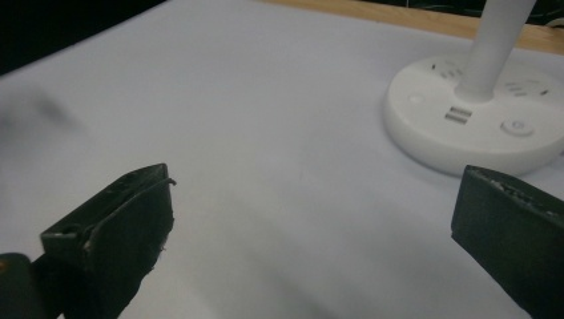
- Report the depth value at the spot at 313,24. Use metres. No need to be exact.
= 0.38
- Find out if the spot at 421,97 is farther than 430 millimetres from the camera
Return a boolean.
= False
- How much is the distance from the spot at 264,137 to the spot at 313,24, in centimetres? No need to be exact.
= 22
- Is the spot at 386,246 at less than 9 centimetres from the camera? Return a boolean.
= False
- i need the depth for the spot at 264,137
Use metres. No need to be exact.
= 0.25
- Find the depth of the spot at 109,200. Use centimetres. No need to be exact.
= 7
